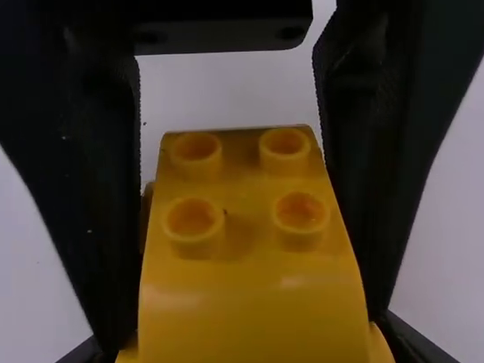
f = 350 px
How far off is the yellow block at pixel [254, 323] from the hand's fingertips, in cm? 4.6 cm
